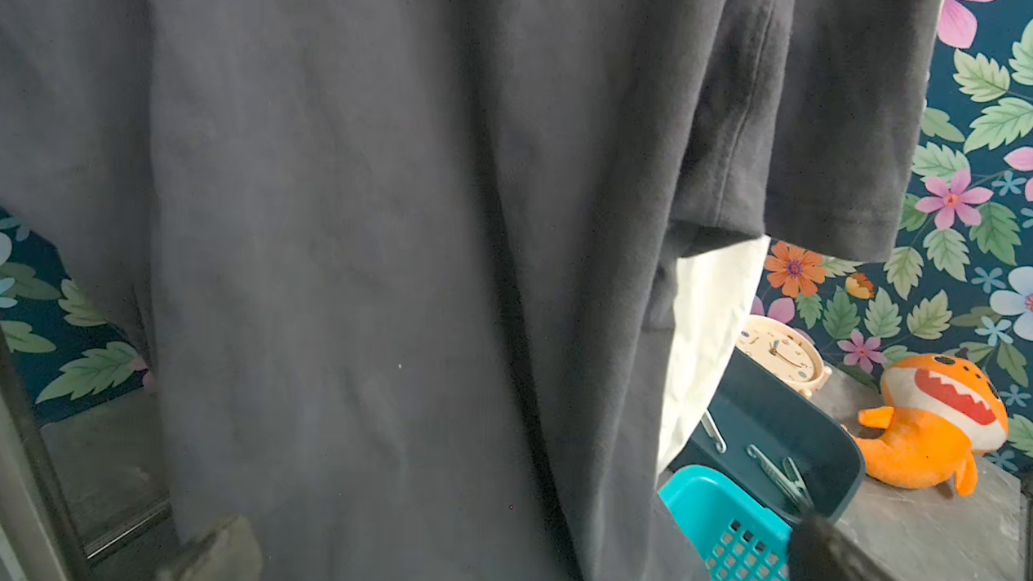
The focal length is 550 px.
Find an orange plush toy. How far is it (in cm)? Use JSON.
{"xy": [938, 421], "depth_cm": 61.5}
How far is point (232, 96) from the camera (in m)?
0.150
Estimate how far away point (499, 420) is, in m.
0.228
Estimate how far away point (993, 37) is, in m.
0.631
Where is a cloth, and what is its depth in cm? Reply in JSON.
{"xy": [416, 27], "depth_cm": 17.1}
